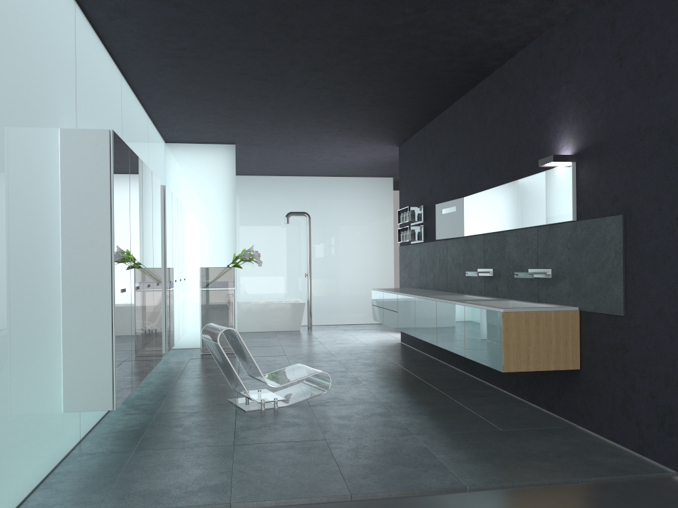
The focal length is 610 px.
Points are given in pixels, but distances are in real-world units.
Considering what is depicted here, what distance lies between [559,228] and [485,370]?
2518mm

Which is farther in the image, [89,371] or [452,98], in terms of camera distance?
[452,98]

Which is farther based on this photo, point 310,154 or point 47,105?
point 310,154

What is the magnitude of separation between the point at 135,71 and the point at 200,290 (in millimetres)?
4263

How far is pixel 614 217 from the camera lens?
493 centimetres

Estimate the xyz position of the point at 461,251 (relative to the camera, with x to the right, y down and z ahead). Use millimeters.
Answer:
(1688, -32, 8418)

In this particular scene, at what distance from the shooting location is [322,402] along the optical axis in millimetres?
6604

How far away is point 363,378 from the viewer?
26.3 feet

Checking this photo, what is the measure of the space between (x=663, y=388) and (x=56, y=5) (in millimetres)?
5383

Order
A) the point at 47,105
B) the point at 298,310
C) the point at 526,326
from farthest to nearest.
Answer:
the point at 298,310
the point at 526,326
the point at 47,105

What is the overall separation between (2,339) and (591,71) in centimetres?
495

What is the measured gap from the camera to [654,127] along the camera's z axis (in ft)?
14.7

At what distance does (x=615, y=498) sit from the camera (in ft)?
12.5

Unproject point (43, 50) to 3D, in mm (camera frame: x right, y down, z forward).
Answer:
(-2124, -1464, 4447)

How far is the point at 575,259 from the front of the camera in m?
5.50

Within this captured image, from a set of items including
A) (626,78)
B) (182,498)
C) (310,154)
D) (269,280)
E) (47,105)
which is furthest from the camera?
(269,280)

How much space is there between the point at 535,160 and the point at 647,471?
324 cm

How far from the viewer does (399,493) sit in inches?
155

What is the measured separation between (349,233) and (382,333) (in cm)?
322

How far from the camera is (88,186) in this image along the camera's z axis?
481cm

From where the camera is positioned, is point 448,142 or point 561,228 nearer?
point 561,228

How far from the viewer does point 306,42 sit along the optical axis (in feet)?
20.8

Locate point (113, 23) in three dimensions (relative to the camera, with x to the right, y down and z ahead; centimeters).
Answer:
(-212, -217, 582)
